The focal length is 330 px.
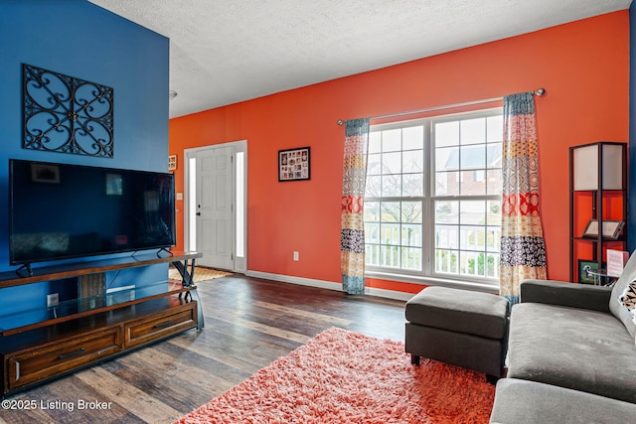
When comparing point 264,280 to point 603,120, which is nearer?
point 603,120

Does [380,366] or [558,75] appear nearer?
[380,366]

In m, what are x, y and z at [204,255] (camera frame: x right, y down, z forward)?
(-1.95, 0.75, 5.56)

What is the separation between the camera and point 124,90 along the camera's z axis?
281cm

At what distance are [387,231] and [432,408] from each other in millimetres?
2337

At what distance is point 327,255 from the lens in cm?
421

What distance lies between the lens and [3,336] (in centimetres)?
177

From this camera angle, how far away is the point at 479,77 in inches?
128

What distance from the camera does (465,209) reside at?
3.40 metres

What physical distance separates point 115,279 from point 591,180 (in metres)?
3.93

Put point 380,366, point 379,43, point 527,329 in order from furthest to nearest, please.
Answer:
point 379,43, point 380,366, point 527,329

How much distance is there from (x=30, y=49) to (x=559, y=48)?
4206mm

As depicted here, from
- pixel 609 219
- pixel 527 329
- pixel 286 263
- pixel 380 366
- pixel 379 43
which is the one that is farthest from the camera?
pixel 286 263

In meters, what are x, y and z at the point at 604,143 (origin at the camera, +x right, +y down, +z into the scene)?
(2.17, -0.52, 2.46)

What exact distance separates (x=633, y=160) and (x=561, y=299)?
1366 millimetres

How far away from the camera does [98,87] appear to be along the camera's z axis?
2.62 meters

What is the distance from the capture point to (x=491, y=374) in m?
1.87

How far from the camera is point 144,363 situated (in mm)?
2182

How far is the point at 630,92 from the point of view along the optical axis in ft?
8.43

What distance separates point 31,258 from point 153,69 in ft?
6.38

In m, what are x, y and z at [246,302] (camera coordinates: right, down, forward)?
(-0.78, 0.99, 3.56)

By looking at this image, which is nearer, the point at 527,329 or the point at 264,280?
the point at 527,329

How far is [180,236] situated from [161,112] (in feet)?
10.7
